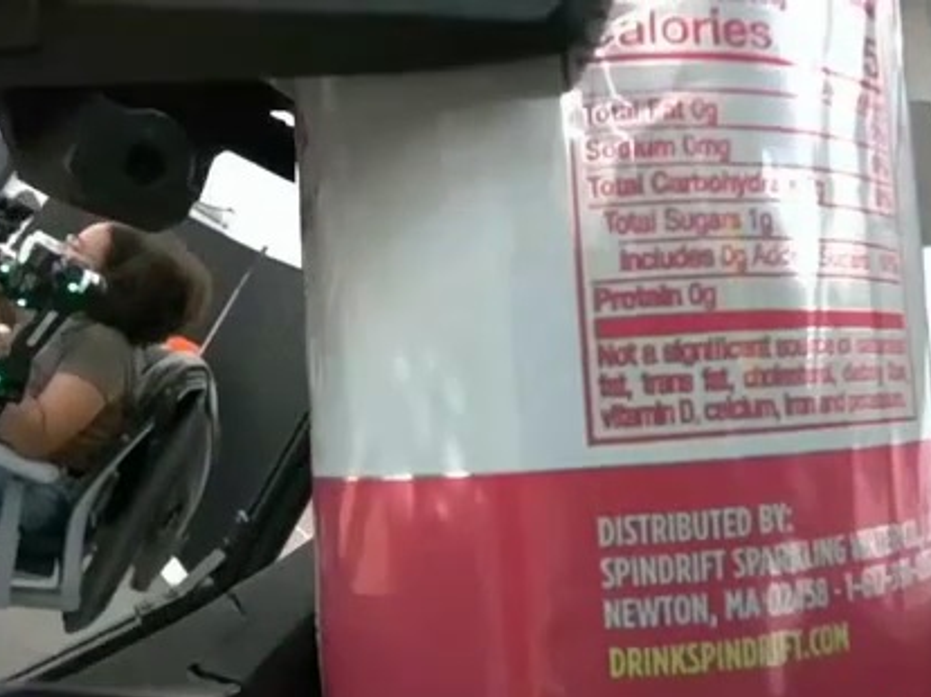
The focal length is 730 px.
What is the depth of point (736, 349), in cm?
6.1
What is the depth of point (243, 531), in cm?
64.4
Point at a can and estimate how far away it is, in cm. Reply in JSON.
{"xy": [639, 428], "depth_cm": 6.0}
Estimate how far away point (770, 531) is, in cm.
6.0
